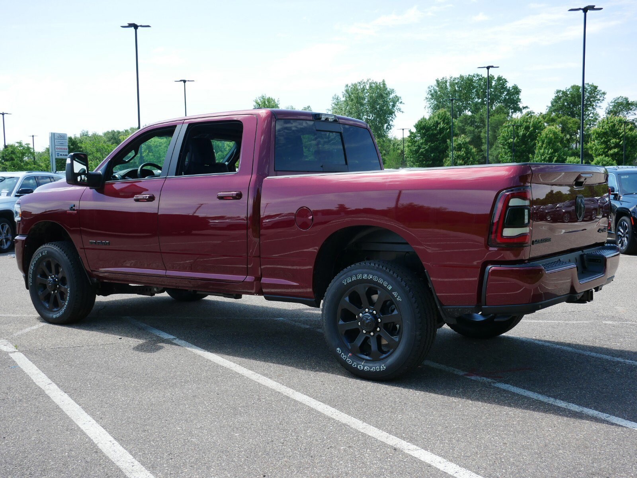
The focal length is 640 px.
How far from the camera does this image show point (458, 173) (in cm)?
399

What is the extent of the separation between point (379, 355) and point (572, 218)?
1.61m

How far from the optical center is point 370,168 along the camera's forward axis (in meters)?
6.04

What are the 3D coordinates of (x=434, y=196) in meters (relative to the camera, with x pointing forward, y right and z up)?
(4.07, 0.74, 0.27)

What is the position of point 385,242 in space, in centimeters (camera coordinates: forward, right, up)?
(468, 49, -2)

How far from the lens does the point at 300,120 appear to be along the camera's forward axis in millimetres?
5418

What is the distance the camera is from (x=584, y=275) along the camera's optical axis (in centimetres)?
448

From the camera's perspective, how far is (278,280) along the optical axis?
491 cm

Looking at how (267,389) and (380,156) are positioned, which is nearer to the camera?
(267,389)

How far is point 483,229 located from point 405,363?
1047mm

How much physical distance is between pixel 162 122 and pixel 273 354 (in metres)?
2.35

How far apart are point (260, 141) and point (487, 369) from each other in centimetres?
247

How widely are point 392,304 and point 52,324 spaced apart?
384 cm

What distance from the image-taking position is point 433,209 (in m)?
4.07

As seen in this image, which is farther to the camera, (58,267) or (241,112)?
(58,267)

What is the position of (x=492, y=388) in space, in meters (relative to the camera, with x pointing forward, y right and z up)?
(4.29, 1.16, -1.00)

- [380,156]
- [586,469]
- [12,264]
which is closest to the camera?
[586,469]

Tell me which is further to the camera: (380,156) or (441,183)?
(380,156)

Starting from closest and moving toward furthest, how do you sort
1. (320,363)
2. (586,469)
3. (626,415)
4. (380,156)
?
(586,469), (626,415), (320,363), (380,156)

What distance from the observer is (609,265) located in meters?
4.65

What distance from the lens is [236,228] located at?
5.02 meters

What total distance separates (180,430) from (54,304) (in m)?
3.59

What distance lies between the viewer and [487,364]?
4.91m
